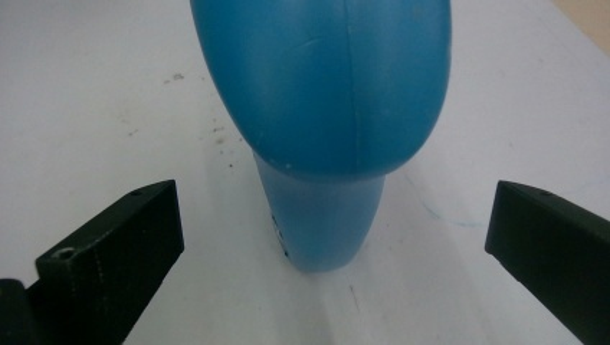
The surface at 180,143 is how far from the camera? In mm, please. Roughly is fine. Spell it out.
Answer:
Two hundred twenty-six millimetres.
Estimate how far from the lens the surface at 315,176 is. In mm, please. Roughly is fine. Spell it out.
Answer:
Sixty-one millimetres.
What is the distance between the camera and the surface at 230,174? In mm, please. Roughly is fine. Spell it out.
Answer:
Two hundred fourteen millimetres.
Would you say the surface at 161,216 sits under 180 millimetres away from the camera? True or false?
Answer:
True.
Of the two, the surface at 269,223 and the surface at 551,283, which is closest to the camera?
Answer:
The surface at 551,283.
